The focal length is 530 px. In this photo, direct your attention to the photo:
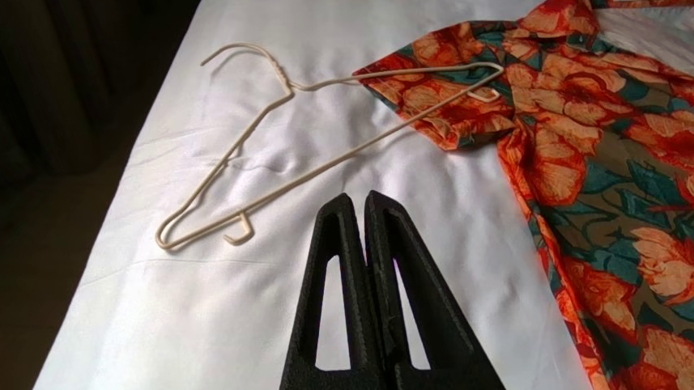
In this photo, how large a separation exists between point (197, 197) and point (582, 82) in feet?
1.390

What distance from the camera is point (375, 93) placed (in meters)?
0.546

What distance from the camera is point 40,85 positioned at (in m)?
1.098

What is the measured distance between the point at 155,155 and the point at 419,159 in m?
0.233

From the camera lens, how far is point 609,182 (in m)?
0.461

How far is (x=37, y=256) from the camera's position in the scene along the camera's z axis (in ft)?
3.325

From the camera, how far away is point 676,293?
0.381 meters

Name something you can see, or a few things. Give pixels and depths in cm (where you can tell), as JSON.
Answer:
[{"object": "shirt", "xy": [669, 180], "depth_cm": 46.3}, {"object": "hanger", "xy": [312, 138]}]

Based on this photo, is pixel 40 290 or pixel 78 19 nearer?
pixel 40 290

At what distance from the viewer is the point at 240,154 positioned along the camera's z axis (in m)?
0.454

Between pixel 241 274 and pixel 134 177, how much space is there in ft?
0.469

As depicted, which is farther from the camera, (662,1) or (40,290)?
(40,290)

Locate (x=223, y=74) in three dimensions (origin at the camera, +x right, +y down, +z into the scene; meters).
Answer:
(-0.130, -0.125, 0.543)

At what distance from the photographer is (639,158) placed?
0.481 meters

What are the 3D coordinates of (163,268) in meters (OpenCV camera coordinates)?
(-0.132, 0.053, 0.363)

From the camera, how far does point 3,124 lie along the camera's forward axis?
1.087 metres

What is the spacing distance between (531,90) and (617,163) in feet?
0.397

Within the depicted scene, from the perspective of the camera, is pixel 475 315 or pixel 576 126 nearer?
pixel 475 315
